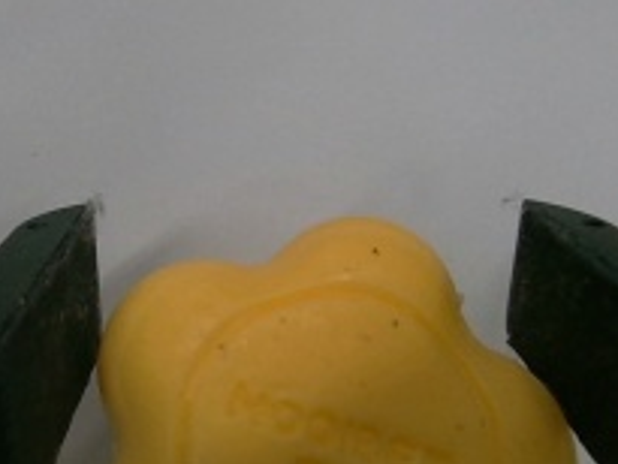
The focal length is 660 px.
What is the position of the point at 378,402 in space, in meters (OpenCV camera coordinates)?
(0.008, 0.021, 0.084)

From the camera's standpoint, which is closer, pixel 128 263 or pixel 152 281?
pixel 152 281

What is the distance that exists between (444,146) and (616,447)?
0.239 ft

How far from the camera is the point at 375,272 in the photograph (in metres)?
0.08

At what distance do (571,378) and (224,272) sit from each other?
0.05 meters

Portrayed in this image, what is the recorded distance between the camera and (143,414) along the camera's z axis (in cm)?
7.5

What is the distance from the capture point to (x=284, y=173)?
0.428 feet

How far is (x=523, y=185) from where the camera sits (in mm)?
140

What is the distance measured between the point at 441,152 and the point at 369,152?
1.5 centimetres

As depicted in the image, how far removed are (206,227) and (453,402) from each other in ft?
0.19

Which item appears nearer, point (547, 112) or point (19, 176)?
point (19, 176)

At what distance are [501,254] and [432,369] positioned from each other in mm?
53

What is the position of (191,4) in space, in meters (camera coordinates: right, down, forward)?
(-0.026, -0.050, 0.140)

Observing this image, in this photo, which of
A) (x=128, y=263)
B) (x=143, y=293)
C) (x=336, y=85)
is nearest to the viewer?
(x=143, y=293)

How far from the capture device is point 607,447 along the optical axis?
0.272 feet

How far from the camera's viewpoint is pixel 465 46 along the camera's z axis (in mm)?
149

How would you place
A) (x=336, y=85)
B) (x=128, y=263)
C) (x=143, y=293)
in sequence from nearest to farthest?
(x=143, y=293), (x=128, y=263), (x=336, y=85)

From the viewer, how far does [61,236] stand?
0.08 metres

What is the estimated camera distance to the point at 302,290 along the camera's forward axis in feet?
0.29

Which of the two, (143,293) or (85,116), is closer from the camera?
(143,293)

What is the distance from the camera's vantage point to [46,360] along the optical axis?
7.2cm

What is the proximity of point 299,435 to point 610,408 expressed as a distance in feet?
0.12

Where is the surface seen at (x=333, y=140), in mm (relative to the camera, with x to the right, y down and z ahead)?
(5, -19, 135)
